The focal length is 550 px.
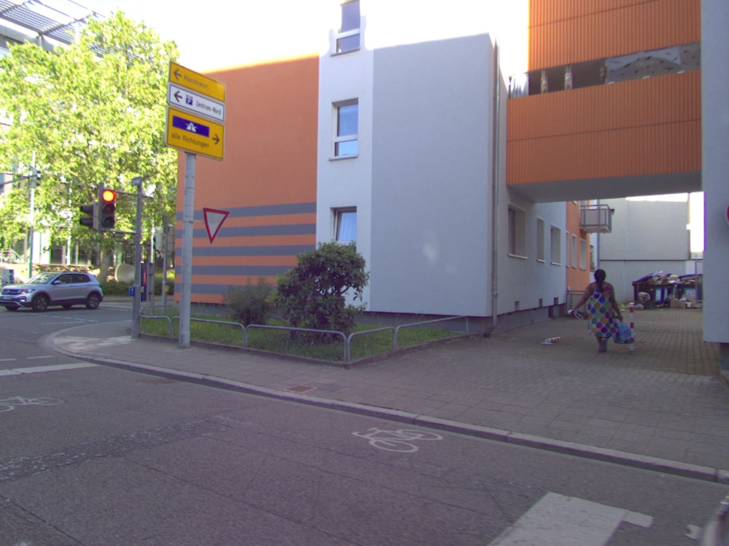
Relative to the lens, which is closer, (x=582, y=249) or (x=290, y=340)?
(x=290, y=340)

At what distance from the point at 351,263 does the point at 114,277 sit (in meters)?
32.5

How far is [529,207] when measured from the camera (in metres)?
16.6

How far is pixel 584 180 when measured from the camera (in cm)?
1363

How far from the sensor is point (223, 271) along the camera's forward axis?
16.3 metres

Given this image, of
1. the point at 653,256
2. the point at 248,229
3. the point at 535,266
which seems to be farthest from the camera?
the point at 653,256

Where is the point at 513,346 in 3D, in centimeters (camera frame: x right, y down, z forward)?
(298, 144, 1160)

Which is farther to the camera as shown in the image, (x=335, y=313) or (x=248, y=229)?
(x=248, y=229)

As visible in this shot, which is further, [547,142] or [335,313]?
[547,142]

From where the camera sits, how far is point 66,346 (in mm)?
11377

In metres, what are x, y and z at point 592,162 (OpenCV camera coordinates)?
(5.23, -2.49, 13.22)

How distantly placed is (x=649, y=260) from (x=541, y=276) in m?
17.2

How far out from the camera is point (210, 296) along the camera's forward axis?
16503 millimetres

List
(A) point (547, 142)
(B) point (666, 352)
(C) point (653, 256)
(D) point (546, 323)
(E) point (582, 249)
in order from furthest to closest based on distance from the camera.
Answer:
(C) point (653, 256) > (E) point (582, 249) > (D) point (546, 323) > (A) point (547, 142) > (B) point (666, 352)

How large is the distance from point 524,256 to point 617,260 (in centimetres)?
1888

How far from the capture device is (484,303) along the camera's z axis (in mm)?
12673

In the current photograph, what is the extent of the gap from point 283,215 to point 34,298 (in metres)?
11.6

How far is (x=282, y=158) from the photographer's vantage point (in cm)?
1534

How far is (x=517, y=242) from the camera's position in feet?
53.5

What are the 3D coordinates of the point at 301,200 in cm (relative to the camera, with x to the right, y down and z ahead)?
(-174, -193, 1501)

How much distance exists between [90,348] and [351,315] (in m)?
5.56

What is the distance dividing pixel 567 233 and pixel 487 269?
473 inches

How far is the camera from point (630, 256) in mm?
32484
